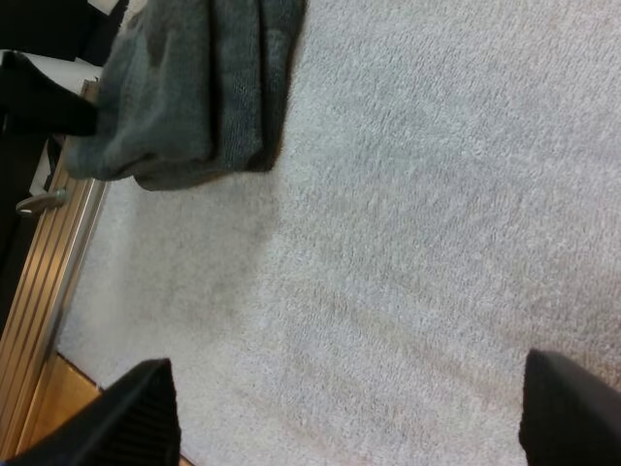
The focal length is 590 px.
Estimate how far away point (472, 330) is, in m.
0.321
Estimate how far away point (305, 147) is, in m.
0.413
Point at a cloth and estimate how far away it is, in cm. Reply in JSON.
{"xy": [192, 86], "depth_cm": 40.0}
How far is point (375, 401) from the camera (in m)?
0.349
